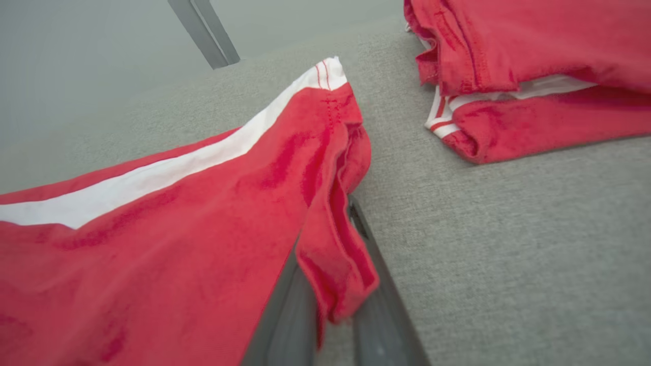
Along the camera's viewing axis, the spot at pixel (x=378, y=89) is 20 cm out.
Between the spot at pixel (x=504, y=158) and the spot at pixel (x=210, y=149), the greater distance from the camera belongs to the spot at pixel (x=210, y=149).
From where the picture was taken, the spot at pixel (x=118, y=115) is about 29 cm away.
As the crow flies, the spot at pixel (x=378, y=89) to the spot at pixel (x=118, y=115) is 31 cm.
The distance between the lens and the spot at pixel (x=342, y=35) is 28 cm.
